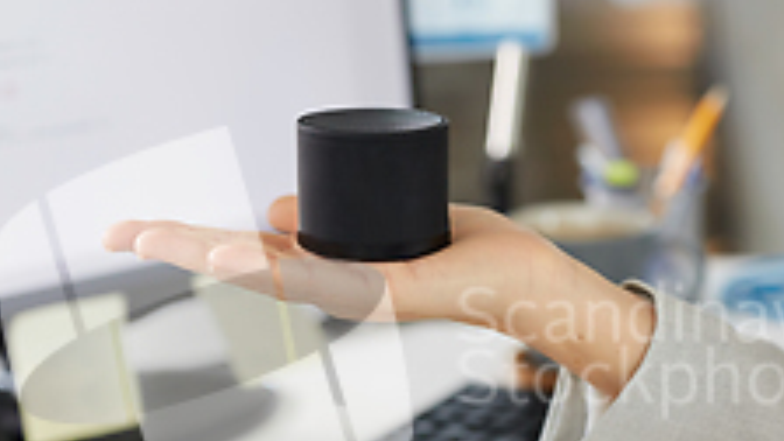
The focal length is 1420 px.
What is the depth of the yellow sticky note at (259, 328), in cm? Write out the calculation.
Edges: (200, 276), (250, 381)
Actual size parallel to the image plane ≈ 6.1 cm
Size in the image = √((250 - 200)² + (381 - 276)²) = 116 px
Distance from the camera = focal length · actual size / size in the image = 1420 · 6.1 / 116 = 74.7 cm
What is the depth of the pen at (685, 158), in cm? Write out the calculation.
Edges: (728, 92), (650, 202)
Actual size parallel to the image plane ≈ 11.9 cm
Size in the image = √((728 - 650)² + (202 - 92)²) = 135 px
Distance from the camera = focal length · actual size / size in the image = 1420 · 11.9 / 135 = 125.2 cm
